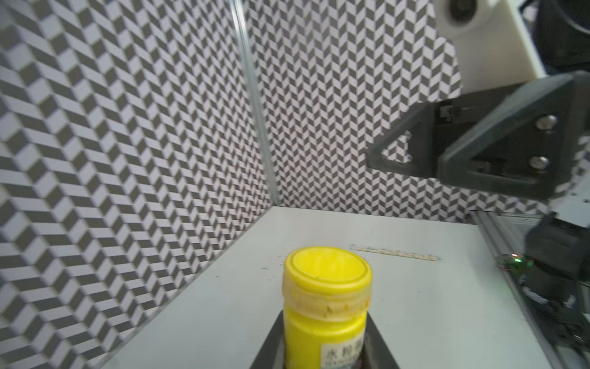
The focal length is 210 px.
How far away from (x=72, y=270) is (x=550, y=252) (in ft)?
2.536

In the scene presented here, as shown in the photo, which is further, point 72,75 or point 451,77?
point 451,77

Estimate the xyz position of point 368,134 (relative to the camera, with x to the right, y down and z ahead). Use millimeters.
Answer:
(176, -191, 654)

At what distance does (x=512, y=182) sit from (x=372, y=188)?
1.974 feet

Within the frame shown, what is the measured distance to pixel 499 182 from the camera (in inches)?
4.84

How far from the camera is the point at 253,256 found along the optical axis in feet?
1.912

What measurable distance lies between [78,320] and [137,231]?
0.496 ft

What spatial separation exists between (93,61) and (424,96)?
70.6 cm

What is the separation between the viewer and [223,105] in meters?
0.599

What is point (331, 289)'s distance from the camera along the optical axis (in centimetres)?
7.0

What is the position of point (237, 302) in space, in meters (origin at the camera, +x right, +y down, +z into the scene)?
(-0.167, 0.215, 0.455)

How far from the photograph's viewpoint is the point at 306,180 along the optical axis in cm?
79.7

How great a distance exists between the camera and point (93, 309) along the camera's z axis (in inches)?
14.20

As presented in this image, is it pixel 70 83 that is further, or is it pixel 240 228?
pixel 240 228

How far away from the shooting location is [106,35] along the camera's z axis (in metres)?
0.354

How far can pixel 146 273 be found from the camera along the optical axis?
435mm

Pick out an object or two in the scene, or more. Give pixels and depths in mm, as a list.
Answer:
- yellow lid (329, 267): 80 mm
